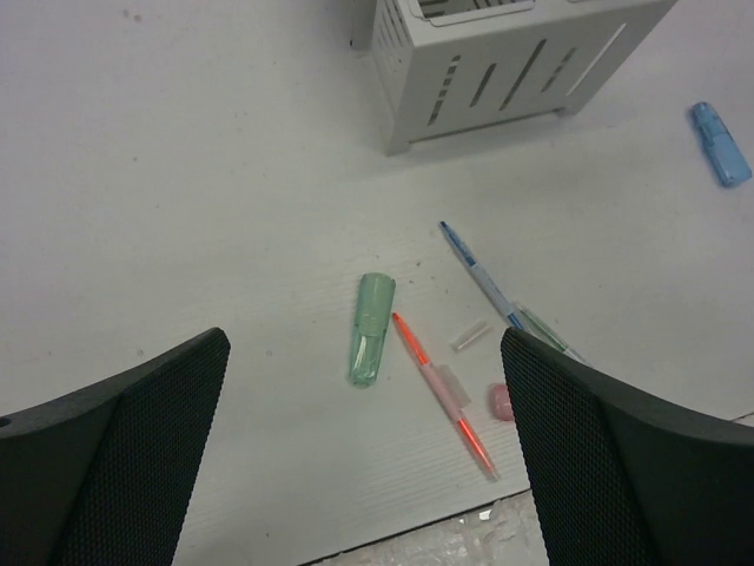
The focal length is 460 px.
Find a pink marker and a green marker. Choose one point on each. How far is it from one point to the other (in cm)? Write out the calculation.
Pink marker: pixel (500, 403), depth ~ 34.6 cm
Green marker: pixel (371, 328), depth ~ 34.3 cm
Difference in the image plane ~ 11.3 cm
Depth difference = 34.6 - 34.3 = 0.3 cm
Straight-line distance = sqrt(difference in the image plane**2 + depth difference**2) = sqrt(11.3**2 + 0.3**2) = 11.3 cm
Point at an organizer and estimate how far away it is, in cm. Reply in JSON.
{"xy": [507, 71], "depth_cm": 32.0}
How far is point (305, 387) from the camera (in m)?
0.34
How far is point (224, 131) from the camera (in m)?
0.38
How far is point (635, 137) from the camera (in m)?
0.42
